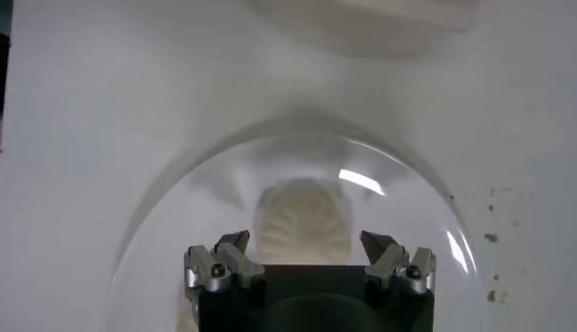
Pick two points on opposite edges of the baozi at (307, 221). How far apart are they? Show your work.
True size ≈ 8.8 cm
Endpoints: (254, 221), (351, 221)
Apparent size = 351 - 254 = 97 px
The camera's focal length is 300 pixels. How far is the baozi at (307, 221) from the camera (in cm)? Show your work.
Distance = focal length · true size / apparent size = 300 · 8.8 / 97 = 27.2 cm
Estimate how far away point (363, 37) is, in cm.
28.9
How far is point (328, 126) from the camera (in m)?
0.279
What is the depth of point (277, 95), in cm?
27.5
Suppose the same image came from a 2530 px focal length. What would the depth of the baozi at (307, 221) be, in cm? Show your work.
Distance = focal length · true size / apparent size = 2530 · 8.8 / 97 = 229.5 cm
